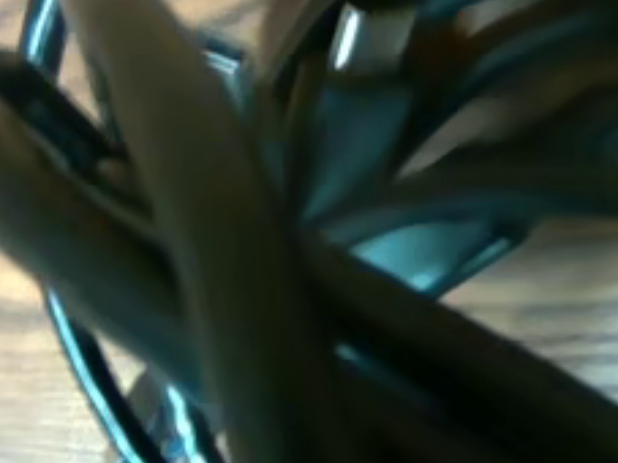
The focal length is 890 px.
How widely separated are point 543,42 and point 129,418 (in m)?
0.092

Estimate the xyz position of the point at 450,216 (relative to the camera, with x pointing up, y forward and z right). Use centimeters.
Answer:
(0.2, 9.5, 1.6)

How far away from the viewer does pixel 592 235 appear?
9.9 cm

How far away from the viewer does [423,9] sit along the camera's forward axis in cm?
9.3

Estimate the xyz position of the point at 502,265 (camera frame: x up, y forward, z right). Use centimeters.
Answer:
(-0.4, 10.8, 2.4)

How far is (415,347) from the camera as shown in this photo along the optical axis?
0.067 m

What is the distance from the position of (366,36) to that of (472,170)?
1.9cm

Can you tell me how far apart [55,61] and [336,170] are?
0.049 meters

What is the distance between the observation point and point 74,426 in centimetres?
18.4

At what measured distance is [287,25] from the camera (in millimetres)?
108

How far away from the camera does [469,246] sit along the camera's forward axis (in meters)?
0.101

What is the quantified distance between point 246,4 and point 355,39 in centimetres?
1.8

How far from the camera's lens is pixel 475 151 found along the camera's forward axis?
9.9 cm

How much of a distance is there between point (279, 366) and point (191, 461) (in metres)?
0.095

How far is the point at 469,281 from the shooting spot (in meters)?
0.112

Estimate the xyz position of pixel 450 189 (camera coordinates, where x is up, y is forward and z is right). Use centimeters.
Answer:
(0.4, 9.3, 1.5)

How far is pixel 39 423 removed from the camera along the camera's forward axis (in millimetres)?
191
